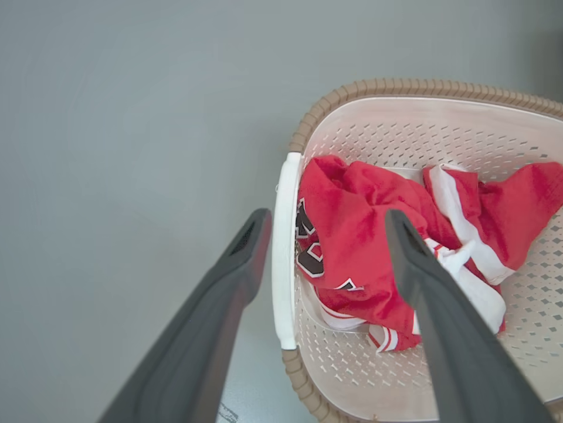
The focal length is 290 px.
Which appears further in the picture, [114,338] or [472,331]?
[114,338]

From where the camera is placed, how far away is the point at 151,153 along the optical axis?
318 mm

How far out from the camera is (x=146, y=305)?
0.987ft

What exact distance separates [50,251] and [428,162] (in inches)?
15.47

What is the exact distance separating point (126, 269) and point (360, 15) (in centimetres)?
40.8

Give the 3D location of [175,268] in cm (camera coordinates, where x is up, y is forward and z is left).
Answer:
(-5.7, 30.7, 10.7)

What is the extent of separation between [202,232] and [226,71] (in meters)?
0.186

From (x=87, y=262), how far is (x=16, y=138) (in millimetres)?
148

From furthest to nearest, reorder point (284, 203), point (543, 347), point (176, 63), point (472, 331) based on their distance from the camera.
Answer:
point (176, 63)
point (543, 347)
point (284, 203)
point (472, 331)

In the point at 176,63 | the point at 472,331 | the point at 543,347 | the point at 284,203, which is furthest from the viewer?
the point at 176,63

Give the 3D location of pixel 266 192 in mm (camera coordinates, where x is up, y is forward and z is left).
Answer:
(21, 321, 16)

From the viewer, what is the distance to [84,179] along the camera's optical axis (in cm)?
31.0

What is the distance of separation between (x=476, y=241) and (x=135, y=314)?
1.127 feet

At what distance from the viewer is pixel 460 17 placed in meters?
0.364

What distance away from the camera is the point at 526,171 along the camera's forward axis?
0.246 m

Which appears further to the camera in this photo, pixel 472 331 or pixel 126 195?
pixel 126 195

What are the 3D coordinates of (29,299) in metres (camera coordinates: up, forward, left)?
(-0.084, 0.294, 0.241)

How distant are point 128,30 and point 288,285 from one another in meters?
0.347

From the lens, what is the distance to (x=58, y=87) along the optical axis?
0.319 metres

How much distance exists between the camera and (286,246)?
0.161 metres

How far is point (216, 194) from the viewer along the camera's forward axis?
317 mm

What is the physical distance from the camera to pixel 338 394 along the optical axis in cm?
19.2
